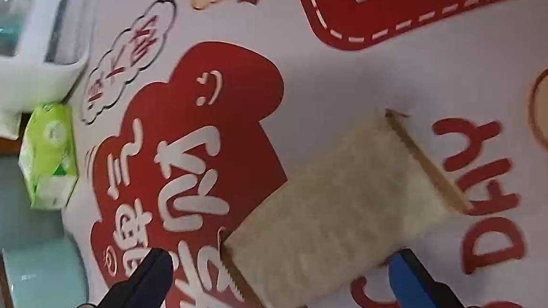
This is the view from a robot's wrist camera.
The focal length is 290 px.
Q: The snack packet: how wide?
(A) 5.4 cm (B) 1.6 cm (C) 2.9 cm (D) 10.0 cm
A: A
